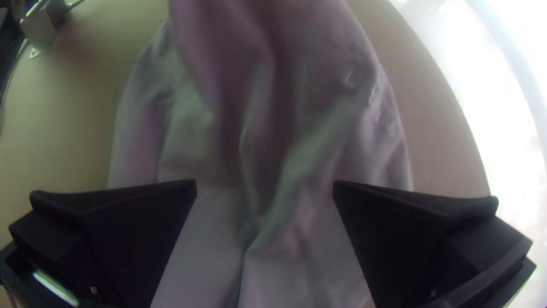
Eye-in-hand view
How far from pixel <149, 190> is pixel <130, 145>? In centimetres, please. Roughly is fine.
10

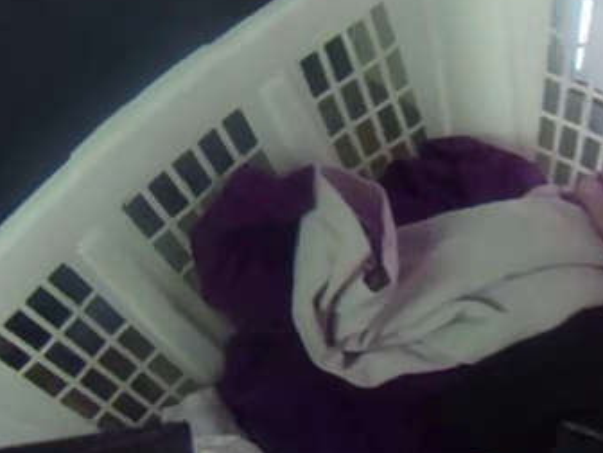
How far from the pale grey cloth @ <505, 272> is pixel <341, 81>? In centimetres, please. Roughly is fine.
17

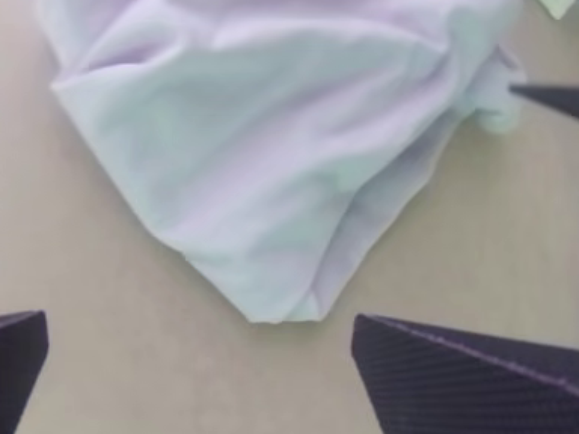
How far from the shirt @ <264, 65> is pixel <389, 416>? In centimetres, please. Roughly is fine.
16

